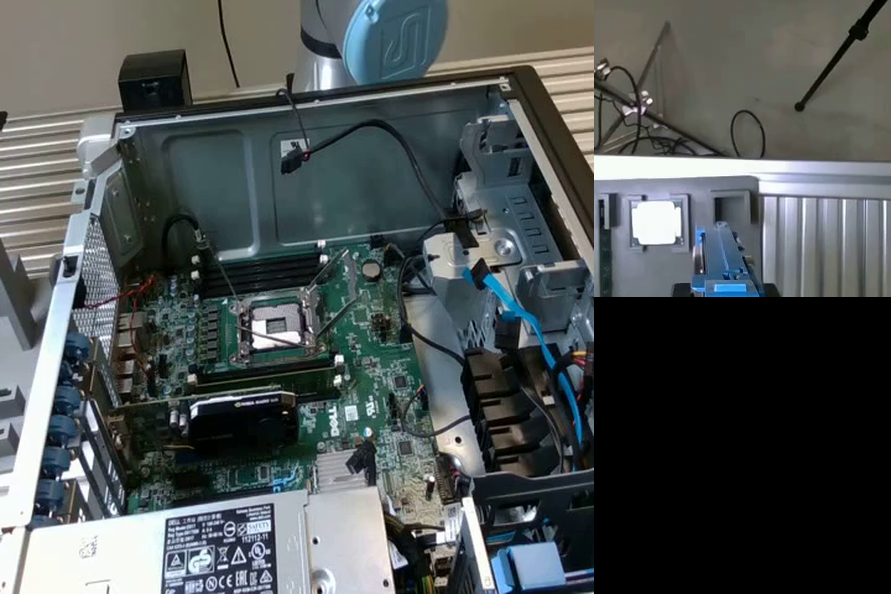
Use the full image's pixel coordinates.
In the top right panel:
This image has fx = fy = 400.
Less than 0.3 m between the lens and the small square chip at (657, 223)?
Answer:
no
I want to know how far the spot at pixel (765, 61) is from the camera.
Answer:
1.29 m
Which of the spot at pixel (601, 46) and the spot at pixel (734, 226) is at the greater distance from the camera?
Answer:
the spot at pixel (601, 46)
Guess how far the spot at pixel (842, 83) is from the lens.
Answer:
1.29 m
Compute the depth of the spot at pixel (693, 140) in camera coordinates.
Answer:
1.14 m
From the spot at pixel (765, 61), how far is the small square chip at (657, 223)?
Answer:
0.98 m
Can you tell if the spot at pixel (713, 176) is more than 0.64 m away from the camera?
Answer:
no
